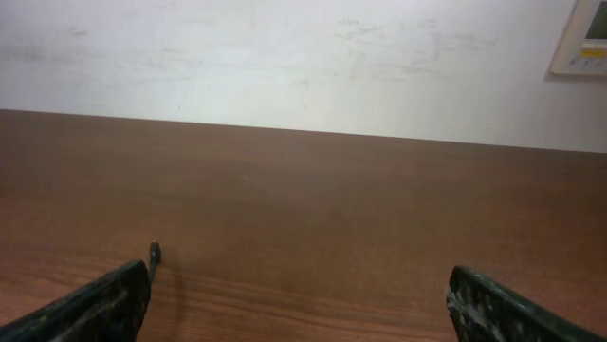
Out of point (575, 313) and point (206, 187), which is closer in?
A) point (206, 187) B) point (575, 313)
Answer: B
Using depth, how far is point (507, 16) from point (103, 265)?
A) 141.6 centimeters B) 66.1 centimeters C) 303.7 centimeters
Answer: B
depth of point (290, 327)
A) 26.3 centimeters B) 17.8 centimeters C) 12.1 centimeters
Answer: A
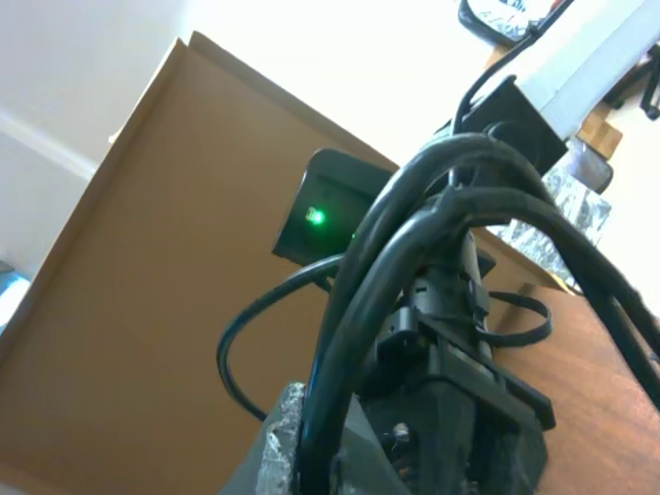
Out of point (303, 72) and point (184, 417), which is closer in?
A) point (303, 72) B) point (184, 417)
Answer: B
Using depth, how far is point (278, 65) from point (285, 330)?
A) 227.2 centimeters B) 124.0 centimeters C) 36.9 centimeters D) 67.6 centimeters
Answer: A
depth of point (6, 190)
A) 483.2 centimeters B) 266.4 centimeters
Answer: B
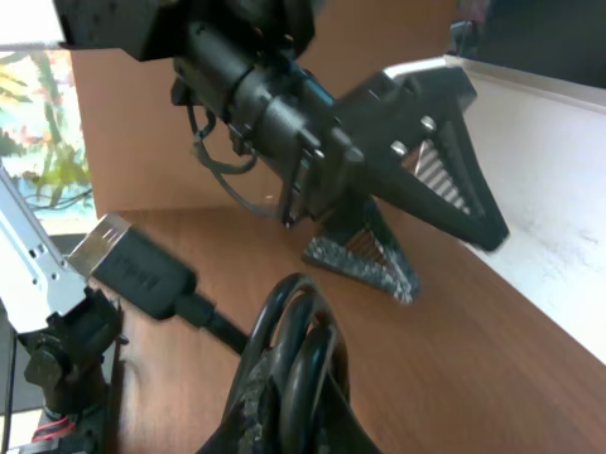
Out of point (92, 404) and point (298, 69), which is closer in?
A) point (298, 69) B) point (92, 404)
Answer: A
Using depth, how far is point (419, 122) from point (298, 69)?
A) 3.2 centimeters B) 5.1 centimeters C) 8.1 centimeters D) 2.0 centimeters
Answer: C
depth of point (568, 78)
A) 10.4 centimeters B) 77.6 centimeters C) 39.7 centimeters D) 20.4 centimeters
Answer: B
